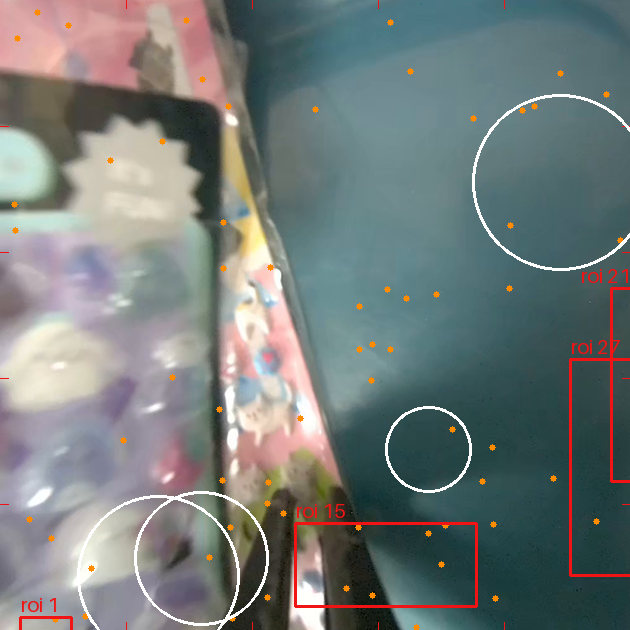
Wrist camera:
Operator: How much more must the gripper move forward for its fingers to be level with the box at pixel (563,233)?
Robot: 1.1 centimetres
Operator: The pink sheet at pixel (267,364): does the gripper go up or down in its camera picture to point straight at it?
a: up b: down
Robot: a
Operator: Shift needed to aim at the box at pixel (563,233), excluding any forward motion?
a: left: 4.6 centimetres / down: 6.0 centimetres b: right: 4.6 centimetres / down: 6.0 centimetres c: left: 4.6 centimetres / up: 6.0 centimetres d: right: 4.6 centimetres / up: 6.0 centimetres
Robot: d
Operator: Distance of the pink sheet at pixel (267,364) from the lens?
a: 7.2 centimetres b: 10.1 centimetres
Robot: b
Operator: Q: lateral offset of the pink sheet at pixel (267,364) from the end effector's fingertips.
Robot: left: 1.0 centimetres
